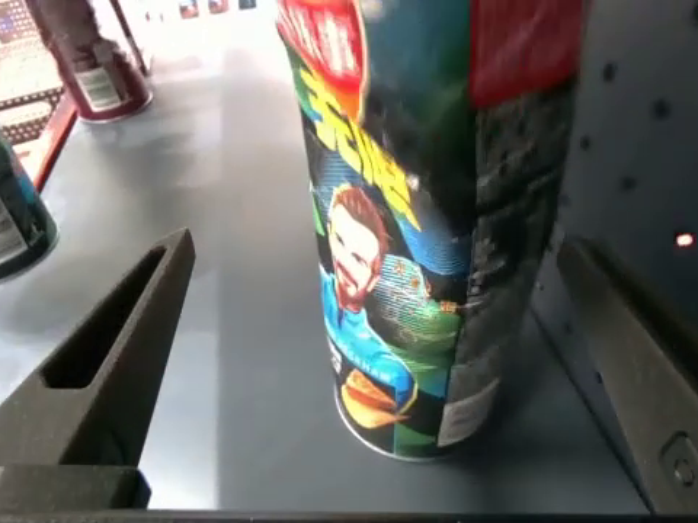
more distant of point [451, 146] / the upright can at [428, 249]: The upright can at [428, 249].
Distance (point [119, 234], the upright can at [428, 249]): 10.9 in.
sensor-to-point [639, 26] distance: 5.5 in.
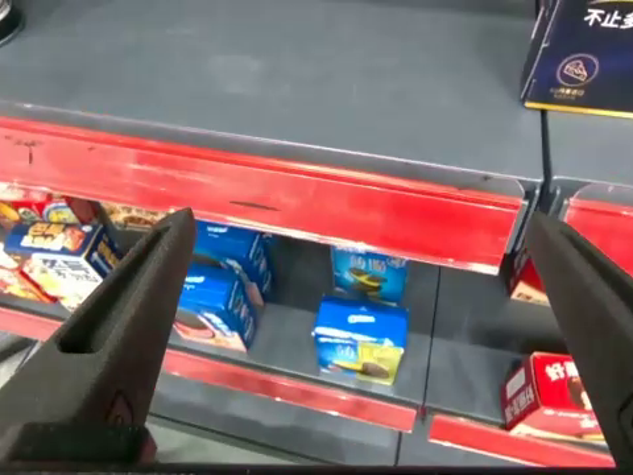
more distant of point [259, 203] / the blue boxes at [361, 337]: The blue boxes at [361, 337].
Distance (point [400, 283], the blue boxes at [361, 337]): 5.1 in.
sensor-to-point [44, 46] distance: 11.2 in.
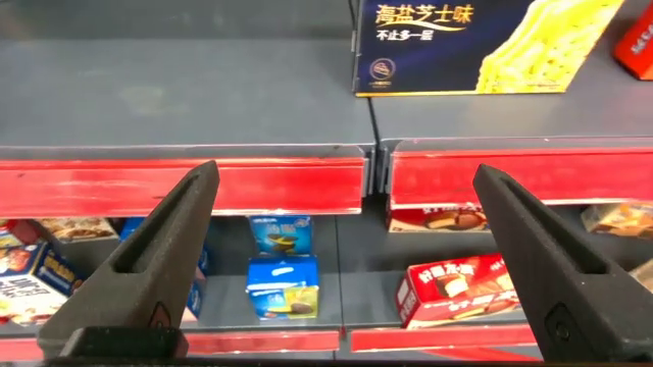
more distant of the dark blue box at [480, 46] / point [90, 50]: Point [90, 50].
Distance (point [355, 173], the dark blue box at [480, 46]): 4.9 in.
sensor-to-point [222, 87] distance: 10.5 in.
